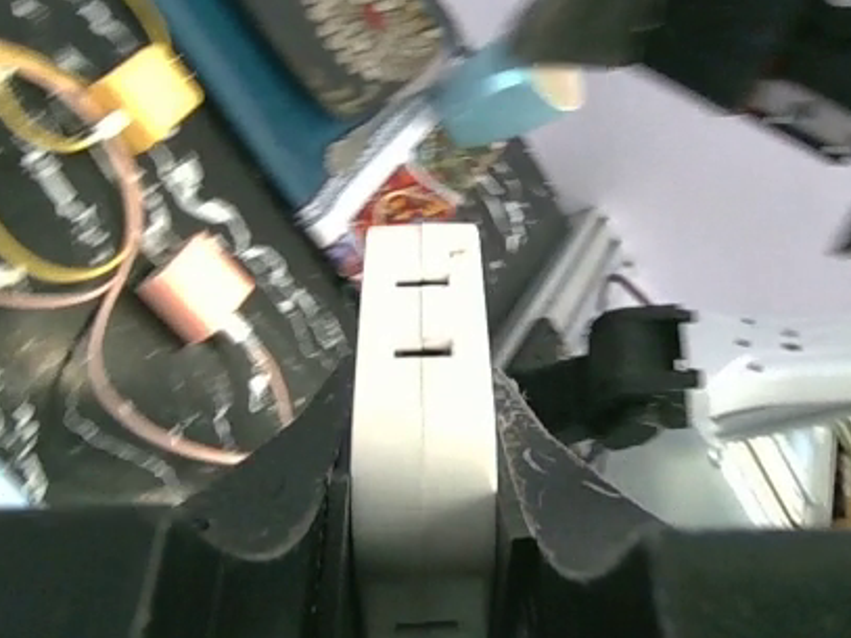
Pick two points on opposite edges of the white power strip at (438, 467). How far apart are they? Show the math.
Actual size: about 1.6 cm
Opposite edges: (352, 467), (496, 467)
Size in pixels = 496 - 352 = 144 px
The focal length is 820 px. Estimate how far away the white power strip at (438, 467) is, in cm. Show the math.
Distance = focal length * actual size / size in pixels = 820 * 1.6 / 144 = 9.1 cm
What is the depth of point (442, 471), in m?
0.090
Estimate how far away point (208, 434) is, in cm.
43.0
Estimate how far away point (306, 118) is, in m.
0.564
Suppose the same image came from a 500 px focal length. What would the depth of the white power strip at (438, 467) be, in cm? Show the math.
Distance = focal length * actual size / size in pixels = 500 * 1.6 / 144 = 5.6 cm
